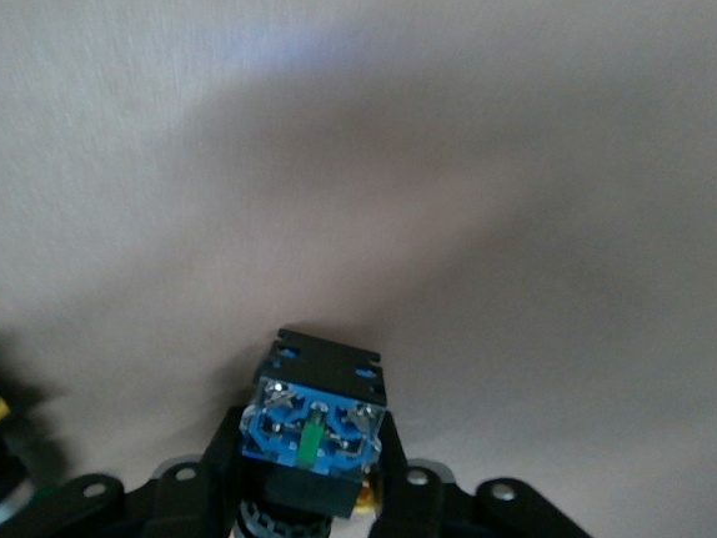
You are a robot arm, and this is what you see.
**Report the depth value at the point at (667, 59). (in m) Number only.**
0.13

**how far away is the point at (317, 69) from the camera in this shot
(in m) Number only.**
0.13

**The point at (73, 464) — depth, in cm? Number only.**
16

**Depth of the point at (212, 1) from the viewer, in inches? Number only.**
5

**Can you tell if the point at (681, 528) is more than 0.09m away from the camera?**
Yes

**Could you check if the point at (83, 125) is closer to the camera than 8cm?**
No

